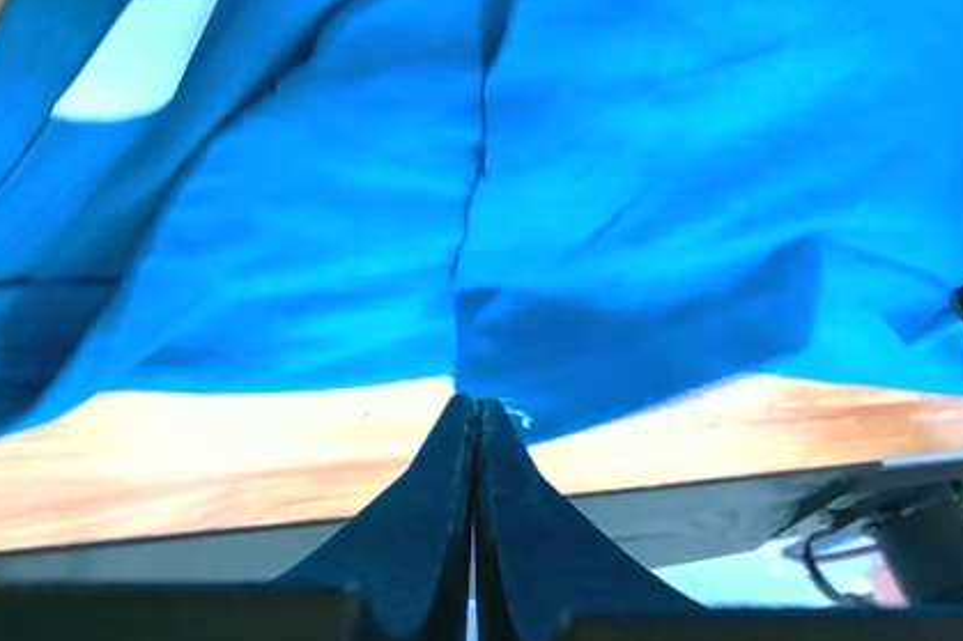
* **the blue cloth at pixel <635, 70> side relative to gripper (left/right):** right
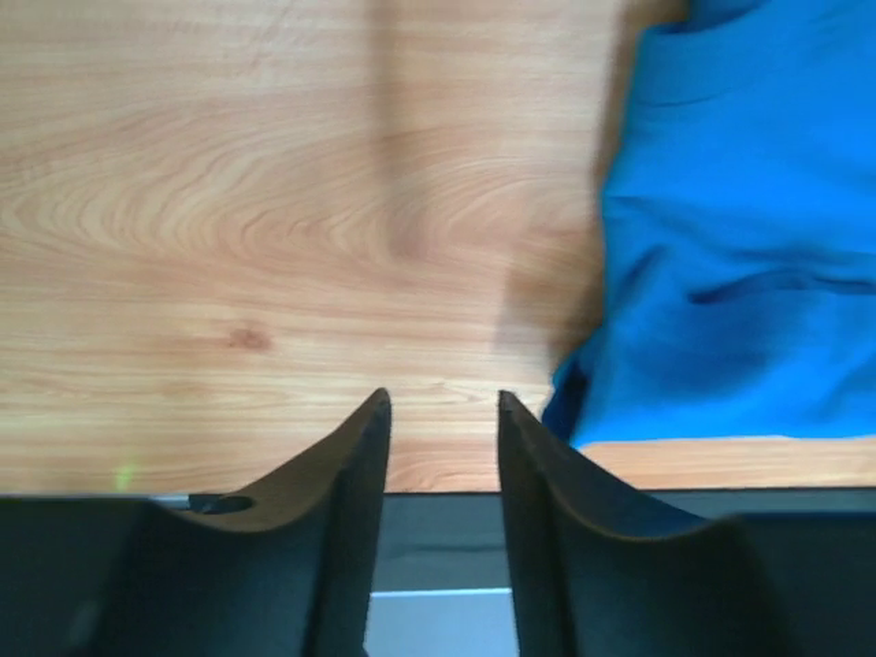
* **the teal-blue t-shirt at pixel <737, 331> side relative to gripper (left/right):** right
